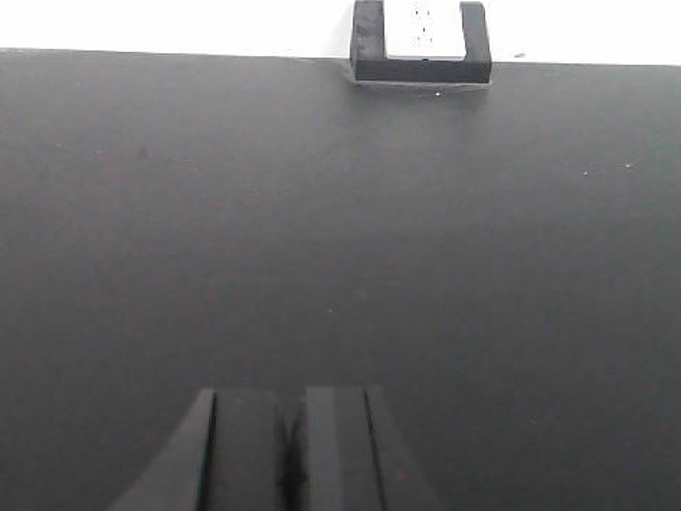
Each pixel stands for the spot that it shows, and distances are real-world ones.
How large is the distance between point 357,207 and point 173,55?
41.1 cm

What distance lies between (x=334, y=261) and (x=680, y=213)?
0.877ft

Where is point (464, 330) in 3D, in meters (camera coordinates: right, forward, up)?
(0.068, 0.398, -0.041)

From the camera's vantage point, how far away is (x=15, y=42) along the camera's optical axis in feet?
2.643

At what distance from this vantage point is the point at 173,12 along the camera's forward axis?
2.640 ft

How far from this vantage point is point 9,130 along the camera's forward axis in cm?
60.1

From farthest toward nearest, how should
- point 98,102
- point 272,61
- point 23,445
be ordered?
1. point 272,61
2. point 98,102
3. point 23,445

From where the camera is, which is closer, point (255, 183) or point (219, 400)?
point (219, 400)

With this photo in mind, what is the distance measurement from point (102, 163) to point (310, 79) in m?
0.286

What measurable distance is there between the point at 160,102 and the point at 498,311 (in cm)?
41.4

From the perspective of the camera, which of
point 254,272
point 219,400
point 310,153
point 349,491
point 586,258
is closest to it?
point 349,491

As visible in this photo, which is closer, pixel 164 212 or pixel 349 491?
pixel 349 491

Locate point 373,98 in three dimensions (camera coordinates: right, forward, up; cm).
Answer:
(3.3, 72.6, 15.9)

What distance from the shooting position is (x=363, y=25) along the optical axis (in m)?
0.789

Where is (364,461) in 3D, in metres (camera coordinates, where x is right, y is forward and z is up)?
(0.003, 0.096, -0.028)

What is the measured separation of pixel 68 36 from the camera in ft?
2.653

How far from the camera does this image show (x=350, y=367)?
1.192 ft

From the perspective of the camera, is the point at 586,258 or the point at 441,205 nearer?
the point at 586,258

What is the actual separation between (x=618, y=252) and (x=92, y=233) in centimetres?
34.6

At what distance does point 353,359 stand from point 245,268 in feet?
0.341

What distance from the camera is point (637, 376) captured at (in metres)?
0.374

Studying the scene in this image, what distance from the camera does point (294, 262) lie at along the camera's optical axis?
0.447 meters

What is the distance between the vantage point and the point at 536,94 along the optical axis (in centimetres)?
75.9
